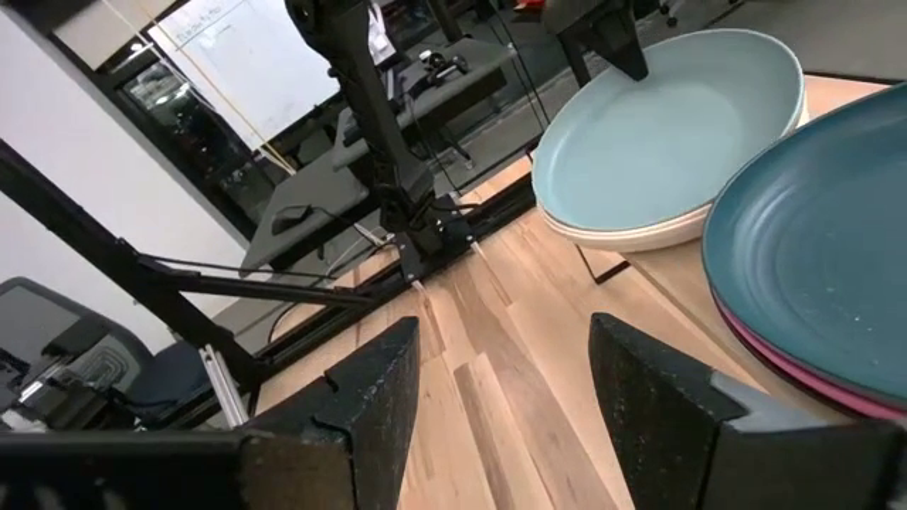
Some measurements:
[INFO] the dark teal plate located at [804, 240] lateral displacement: 0.15 m to the right
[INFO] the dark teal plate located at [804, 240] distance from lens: 0.22 m
